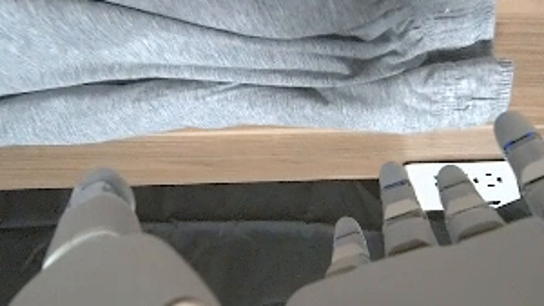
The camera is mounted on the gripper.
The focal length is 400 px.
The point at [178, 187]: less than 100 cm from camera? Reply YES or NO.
YES.
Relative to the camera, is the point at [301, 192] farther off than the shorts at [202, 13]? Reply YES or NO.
YES.
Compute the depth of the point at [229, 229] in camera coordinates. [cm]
52.6 cm.
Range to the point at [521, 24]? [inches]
9.8 in.
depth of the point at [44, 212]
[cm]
53.4 cm.
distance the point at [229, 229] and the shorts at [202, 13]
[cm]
35.5 cm.
